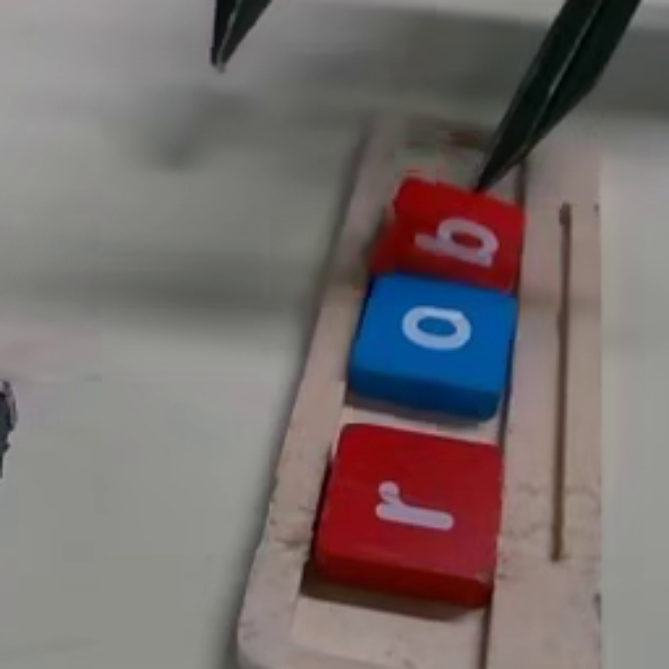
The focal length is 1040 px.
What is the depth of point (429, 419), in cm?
22.1
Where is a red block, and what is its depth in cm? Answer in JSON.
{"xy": [411, 508], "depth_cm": 19.8}
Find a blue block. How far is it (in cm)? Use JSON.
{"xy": [435, 341], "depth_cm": 22.8}
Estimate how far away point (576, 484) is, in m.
0.212
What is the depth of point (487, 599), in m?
0.192
